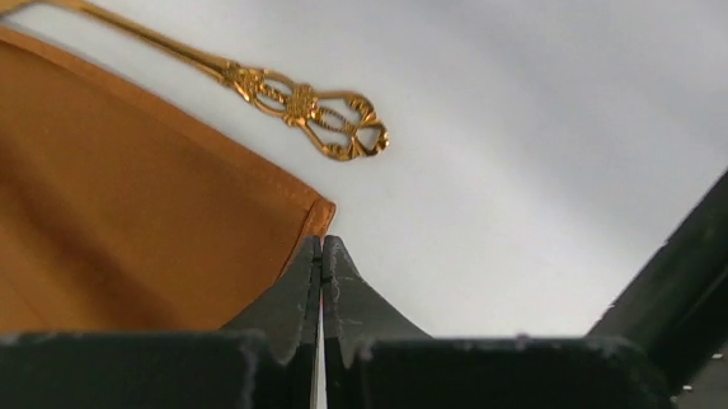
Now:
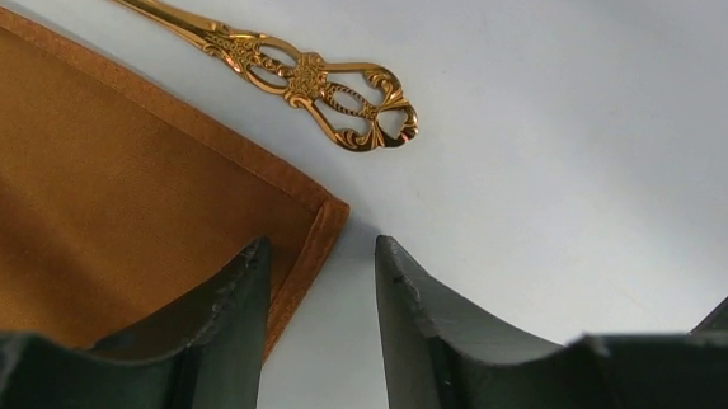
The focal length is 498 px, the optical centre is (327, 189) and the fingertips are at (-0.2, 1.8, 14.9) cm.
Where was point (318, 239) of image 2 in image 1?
[310, 233]
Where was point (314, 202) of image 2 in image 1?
[307, 202]
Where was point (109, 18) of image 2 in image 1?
[146, 58]
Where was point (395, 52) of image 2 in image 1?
[369, 84]
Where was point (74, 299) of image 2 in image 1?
[106, 290]
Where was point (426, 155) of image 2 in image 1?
[395, 162]
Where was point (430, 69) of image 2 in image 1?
[396, 97]
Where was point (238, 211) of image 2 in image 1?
[245, 212]
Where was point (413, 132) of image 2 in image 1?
[384, 144]
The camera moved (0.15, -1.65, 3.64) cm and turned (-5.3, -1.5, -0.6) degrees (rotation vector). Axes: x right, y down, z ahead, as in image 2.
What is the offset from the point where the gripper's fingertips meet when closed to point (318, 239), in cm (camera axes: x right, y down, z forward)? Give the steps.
Same point in image 1: (310, 233)
Lens distortion: small
Corrected for the turn = (310, 233) rotated by (5.3, 1.5, 0.6) degrees = (323, 187)
Parallax in y = 187 − 239 = -52 px
Pixels from centre = 187 − 189 = -2 px
Depth = (focal length × move down − pixels from centre × move ahead) ÷ parallax = (498 × (-1.65) − (-2) × 3.64) ÷ (-52) = (-821.7 − (-7.28)) ÷ (-52) = -814.42 ÷ (-52) = 15.7 cm
Right of the camera = (x − centre x) × depth ÷ focal length = (318 − 327) × 15.7 ÷ 498 = -0.3 cm
Down from the camera = (y − centre y) × depth ÷ focal length = (239 − 189) × 15.7 ÷ 498 = 1.6 cm
From the fingertips = (right, down, depth) − fingertips = (-0.3, 1.6, 15.7) − (-0.2, 1.8, 14.9) = (-0.1, -0.2, 0.8) cm
Is that point where the fingertips would close? maybe
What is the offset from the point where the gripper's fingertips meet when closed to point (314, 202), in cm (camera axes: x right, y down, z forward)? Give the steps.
Same point in image 1: (307, 202)
Lens distortion: small
Corrected for the turn = (307, 202) rotated by (5.3, 1.5, 0.6) degrees = (320, 156)
Parallax in y = 156 − 202 = -46 px
Pixels from centre = 156 − 189 = -33 px
Depth = (focal length × move down − pixels from centre × move ahead) ÷ parallax = (498 × (-1.65) − (-33) × 3.64) ÷ (-46) = (-821.7 − (-120.12)) ÷ (-46) = -701.58 ÷ (-46) = 15.3 cm
Right of the camera = (x − centre x) × depth ÷ focal length = (314 − 327) × 15.3 ÷ 498 = -0.4 cm
Down from the camera = (y − centre y) × depth ÷ focal length = (202 − 189) × 15.3 ÷ 498 = 0.4 cm
From the fingertips = (right, down, depth) − fingertips = (-0.4, 0.4, 15.3) − (-0.2, 1.8, 14.9) = (-0.2, -1.4, 0.4) cm
Is that point where the fingertips would close? maybe
